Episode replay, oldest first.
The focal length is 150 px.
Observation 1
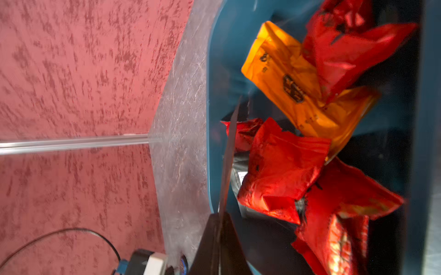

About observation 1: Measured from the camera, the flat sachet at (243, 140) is 160 mm away.
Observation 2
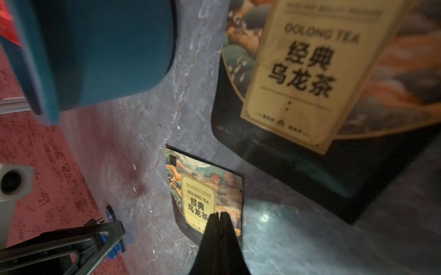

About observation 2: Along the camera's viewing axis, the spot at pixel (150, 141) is 158 mm out.
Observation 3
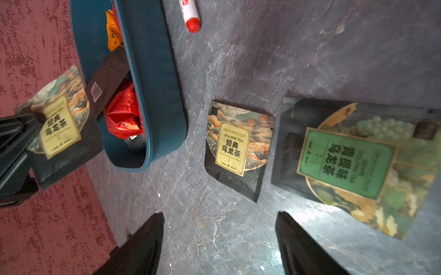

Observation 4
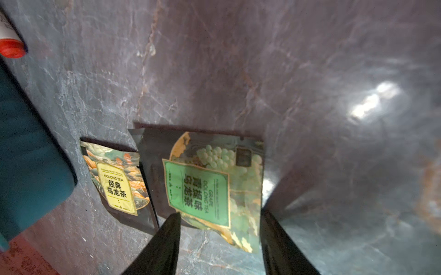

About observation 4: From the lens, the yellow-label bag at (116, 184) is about 143 mm away.
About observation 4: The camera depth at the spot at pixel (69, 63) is 114 mm.
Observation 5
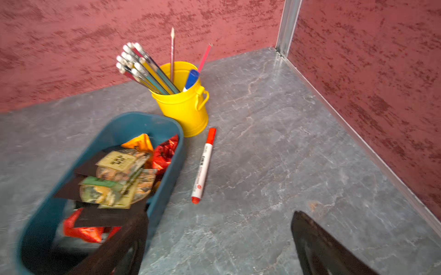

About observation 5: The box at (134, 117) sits 314 mm from the camera.
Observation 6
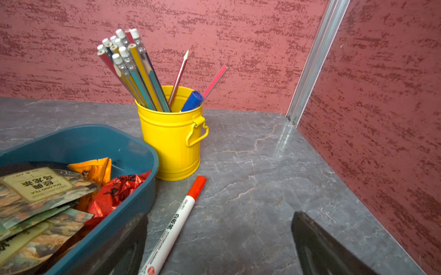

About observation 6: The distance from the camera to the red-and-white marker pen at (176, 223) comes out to 184 mm.
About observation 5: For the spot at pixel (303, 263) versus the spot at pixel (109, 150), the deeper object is the spot at pixel (109, 150).
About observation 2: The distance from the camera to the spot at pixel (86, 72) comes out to 61 mm.
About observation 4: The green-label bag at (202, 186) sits 100 mm from the camera.
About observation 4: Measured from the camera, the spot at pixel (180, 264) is 162 mm away.
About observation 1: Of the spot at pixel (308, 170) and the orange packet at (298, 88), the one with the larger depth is the orange packet at (298, 88).
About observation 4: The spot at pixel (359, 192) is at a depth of 69 mm.
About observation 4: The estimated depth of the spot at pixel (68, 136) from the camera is 155 mm.
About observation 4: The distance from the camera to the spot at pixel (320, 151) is 69 mm.
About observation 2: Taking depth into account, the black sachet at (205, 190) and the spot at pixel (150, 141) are 78 mm apart.
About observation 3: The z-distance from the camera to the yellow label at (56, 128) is 147 mm.
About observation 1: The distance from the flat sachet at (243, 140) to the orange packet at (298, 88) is 67 mm.
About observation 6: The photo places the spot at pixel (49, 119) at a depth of 341 mm.
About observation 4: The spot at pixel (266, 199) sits 90 mm from the camera.
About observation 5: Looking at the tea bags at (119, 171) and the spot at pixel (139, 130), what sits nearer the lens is the tea bags at (119, 171).
